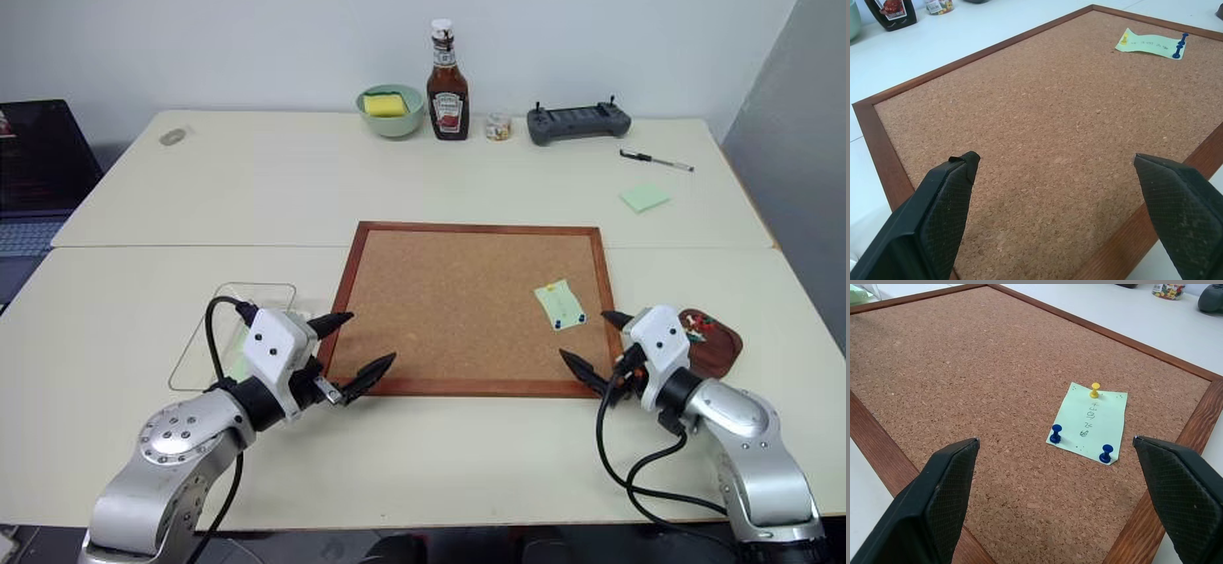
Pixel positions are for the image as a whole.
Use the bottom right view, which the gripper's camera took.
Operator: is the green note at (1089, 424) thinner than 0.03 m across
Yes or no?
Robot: no
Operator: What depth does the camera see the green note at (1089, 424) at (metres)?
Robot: About 0.191 m from the camera.
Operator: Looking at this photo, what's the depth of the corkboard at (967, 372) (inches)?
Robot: Close to 9.1 in.
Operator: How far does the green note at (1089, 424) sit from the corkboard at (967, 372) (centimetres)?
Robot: Around 13.2 cm, point to point.
